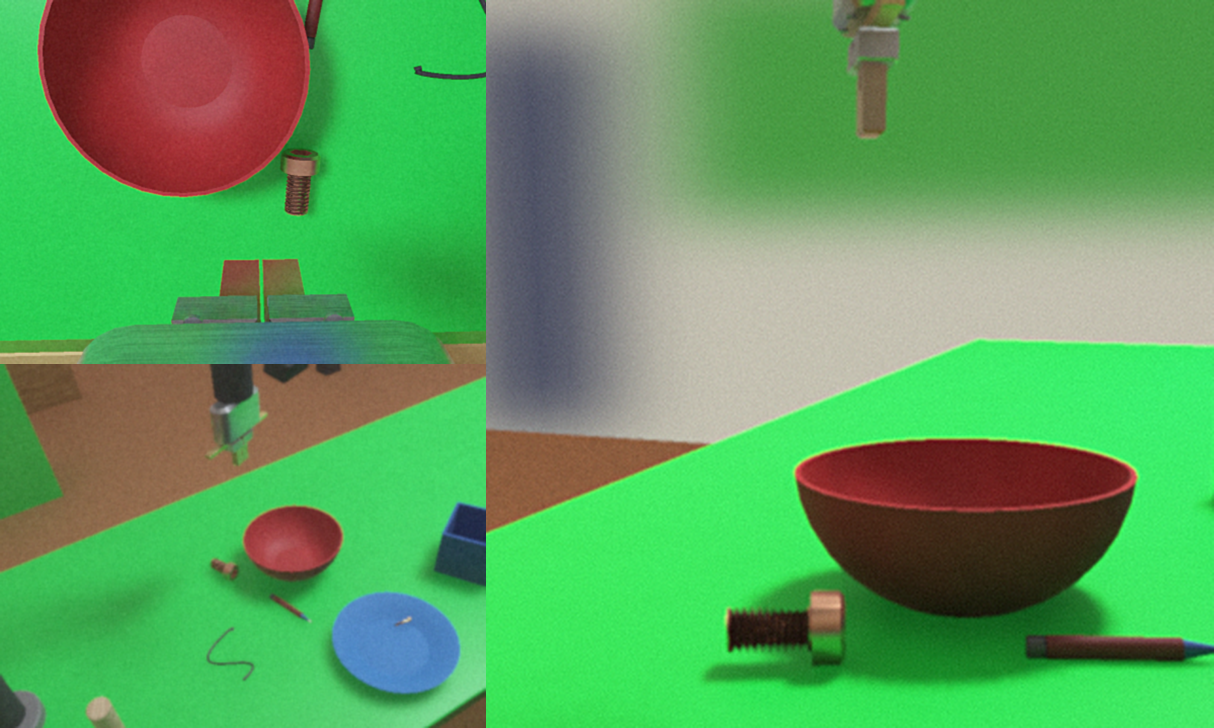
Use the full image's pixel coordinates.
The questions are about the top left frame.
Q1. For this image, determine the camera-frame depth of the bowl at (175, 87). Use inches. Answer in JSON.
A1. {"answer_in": 14.1}

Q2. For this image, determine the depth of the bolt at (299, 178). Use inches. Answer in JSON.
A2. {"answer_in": 14.3}

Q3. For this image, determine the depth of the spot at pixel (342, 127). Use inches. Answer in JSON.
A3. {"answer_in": 14.7}

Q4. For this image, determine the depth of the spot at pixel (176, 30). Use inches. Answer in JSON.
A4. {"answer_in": 13.6}

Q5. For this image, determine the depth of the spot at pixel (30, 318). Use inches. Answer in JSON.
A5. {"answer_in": 17.0}

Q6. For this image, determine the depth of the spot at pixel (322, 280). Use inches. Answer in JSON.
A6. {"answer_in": 16.5}

